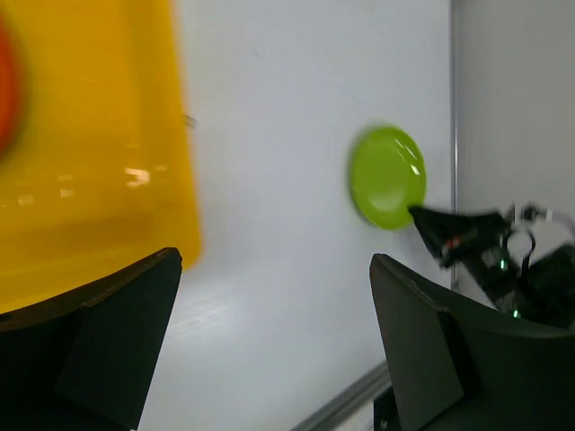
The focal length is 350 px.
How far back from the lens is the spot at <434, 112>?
632 millimeters

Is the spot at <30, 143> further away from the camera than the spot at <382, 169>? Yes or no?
no

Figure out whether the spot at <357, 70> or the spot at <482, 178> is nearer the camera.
the spot at <357, 70>

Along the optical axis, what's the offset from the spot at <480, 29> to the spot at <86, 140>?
-418 millimeters

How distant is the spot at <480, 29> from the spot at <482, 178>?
293 millimeters

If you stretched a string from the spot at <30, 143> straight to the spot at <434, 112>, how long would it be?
606 millimeters

